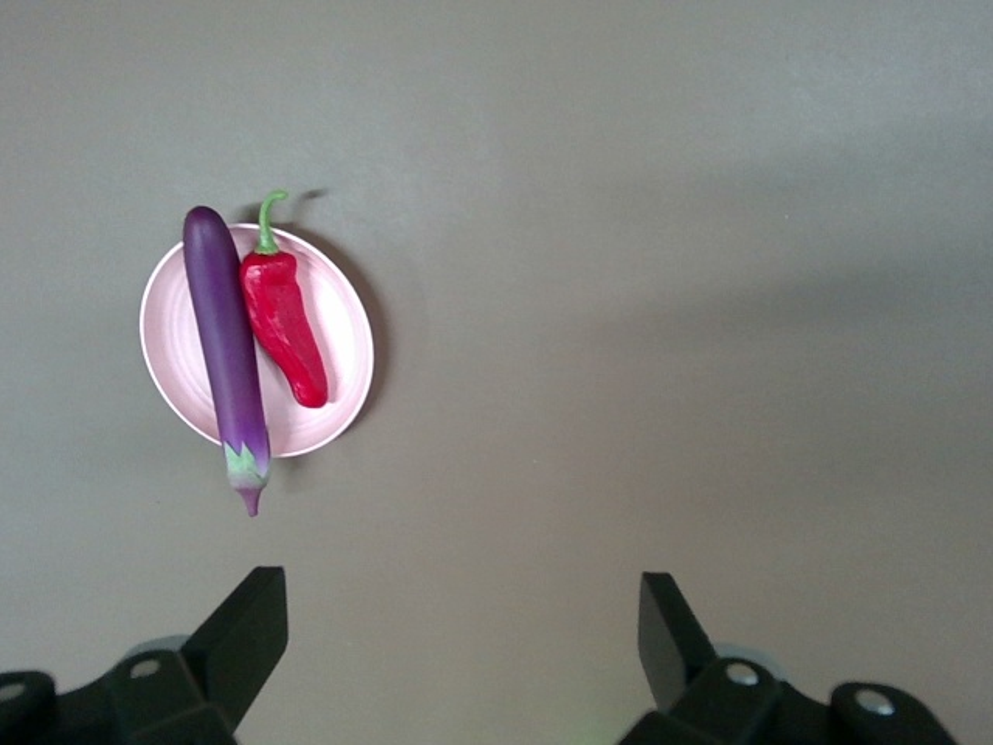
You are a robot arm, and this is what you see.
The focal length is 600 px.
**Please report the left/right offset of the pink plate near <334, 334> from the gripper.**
Looks like 13 cm left.

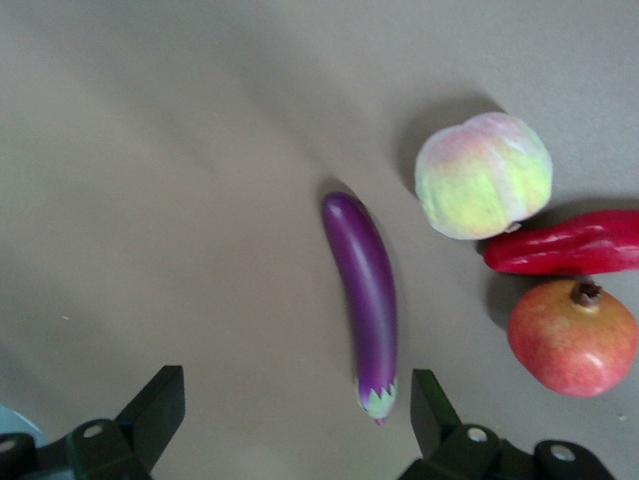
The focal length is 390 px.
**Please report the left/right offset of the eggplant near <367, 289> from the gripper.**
Looks like 5 cm right.

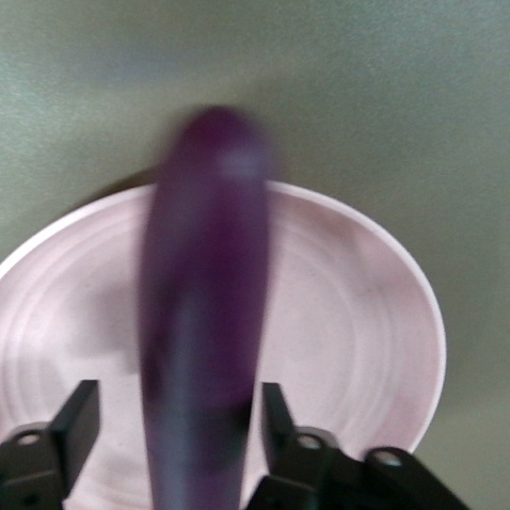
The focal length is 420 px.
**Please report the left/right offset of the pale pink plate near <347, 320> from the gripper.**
Looks like 7 cm right.

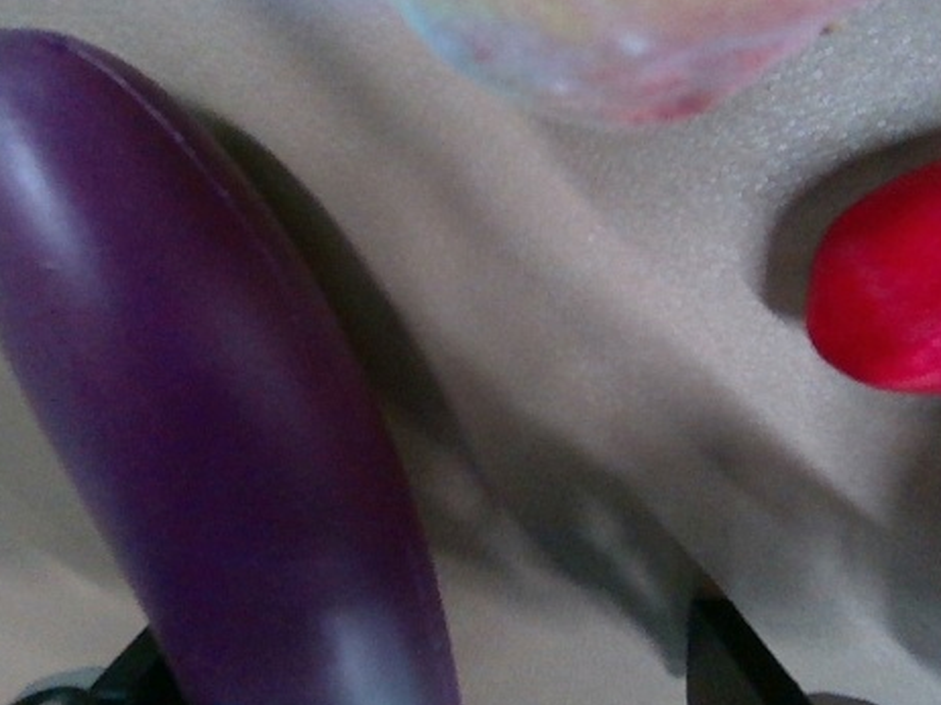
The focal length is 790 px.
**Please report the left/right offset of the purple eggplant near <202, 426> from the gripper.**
Looks like 3 cm left.

